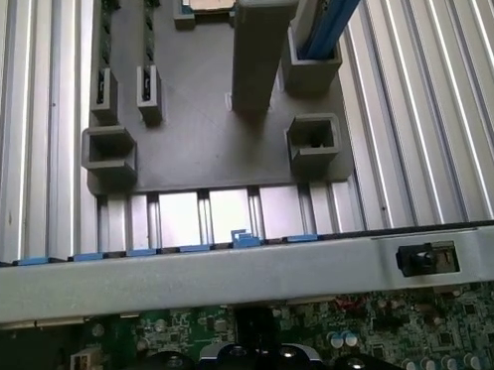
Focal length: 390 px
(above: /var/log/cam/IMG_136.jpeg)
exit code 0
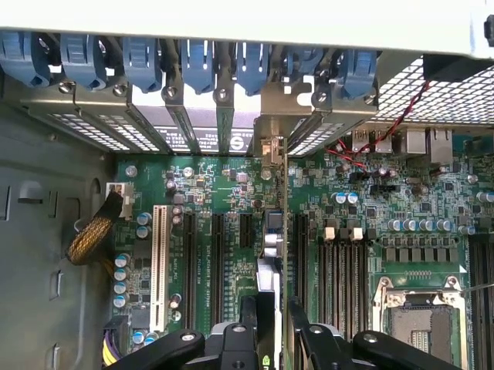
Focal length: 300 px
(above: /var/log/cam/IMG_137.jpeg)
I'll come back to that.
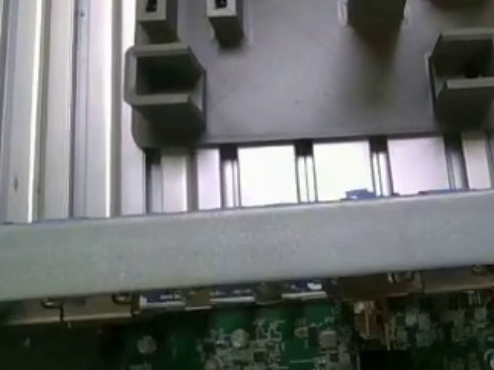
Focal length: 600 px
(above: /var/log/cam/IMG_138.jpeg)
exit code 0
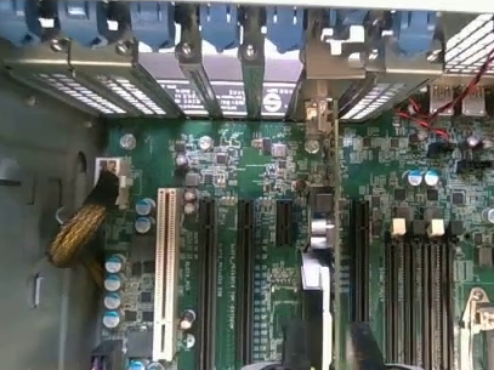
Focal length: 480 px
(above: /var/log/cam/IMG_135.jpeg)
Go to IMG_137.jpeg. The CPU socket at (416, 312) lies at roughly 23 cm from the camera.
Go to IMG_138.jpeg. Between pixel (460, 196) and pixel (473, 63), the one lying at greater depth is pixel (473, 63).
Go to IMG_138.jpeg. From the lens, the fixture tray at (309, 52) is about 32 cm away.
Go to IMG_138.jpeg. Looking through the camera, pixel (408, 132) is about 30 cm away.
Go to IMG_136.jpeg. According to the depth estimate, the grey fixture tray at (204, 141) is 31 cm from the camera.
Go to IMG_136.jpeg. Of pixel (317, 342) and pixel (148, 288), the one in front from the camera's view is pixel (148, 288).
